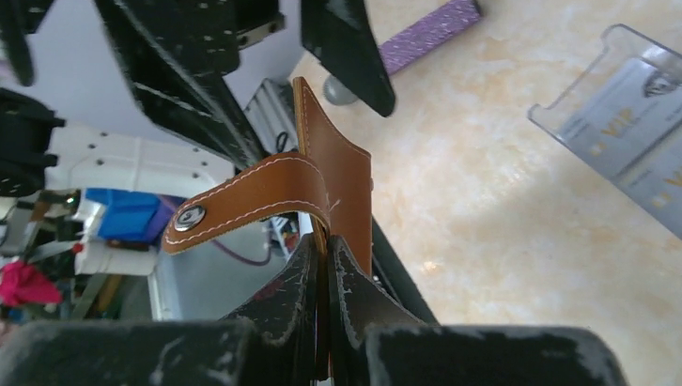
Query: Check: the surface at (x=570, y=209) nearer than 0.77 m to camera? Reply YES or NO.
Result: YES
Query: Compare the depth of the surface at (x=505, y=39) and the surface at (x=640, y=363); which is closer to the camera?
Result: The surface at (x=640, y=363) is closer.
Query: Can you tell if the surface at (x=69, y=310) is more than 1.8 m away from the camera? Reply YES or NO.
Result: YES
